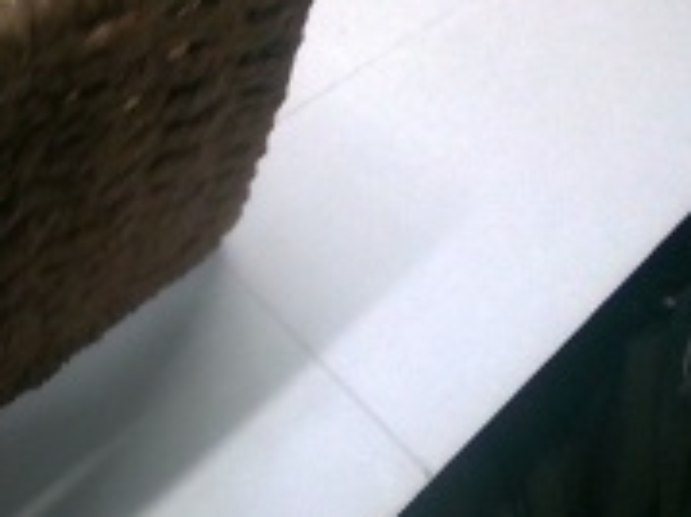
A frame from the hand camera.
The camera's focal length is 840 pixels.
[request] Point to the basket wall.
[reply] (40, 194)
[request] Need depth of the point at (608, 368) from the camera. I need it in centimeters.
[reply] About 32.0 cm
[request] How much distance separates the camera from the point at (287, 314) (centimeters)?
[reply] About 22.8 cm
